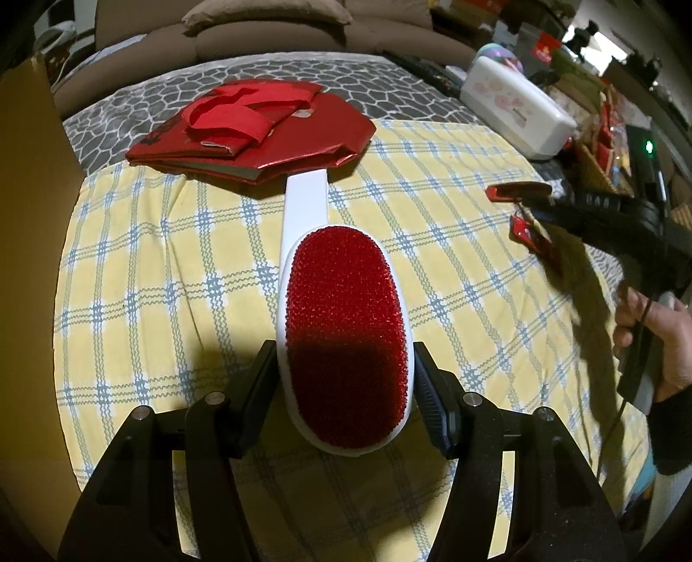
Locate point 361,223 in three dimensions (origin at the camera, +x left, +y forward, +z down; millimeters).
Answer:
(-11, 167, -35)

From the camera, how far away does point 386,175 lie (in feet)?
0.64

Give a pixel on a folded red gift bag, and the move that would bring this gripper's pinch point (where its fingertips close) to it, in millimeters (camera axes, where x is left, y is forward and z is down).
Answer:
(260, 126), offset (52, 10, -130)

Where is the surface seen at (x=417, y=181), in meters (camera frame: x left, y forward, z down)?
(-0.059, 0.199, -0.079)

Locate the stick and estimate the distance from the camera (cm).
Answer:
(515, 190), 20.3 cm

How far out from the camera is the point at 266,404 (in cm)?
8.7

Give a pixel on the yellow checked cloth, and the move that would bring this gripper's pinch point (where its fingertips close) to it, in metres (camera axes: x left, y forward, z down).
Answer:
[152, 281], offset (0.106, -0.010, -0.033)

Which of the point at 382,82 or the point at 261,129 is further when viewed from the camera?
the point at 382,82

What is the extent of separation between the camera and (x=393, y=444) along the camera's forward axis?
0.357 feet

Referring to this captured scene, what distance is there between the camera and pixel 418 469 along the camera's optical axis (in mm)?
104

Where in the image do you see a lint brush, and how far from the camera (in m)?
(342,303), 0.111 m

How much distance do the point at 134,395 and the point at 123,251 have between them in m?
0.09

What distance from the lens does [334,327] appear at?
4.15 inches

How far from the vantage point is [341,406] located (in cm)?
9.1

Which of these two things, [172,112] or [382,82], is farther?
[382,82]

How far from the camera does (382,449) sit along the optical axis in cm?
10.7

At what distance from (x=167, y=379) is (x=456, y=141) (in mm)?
329

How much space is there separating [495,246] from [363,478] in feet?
0.60

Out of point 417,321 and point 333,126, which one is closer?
point 417,321

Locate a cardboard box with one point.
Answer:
[30, 173]

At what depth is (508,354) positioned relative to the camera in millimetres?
142

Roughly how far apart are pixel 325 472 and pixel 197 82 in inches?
16.42
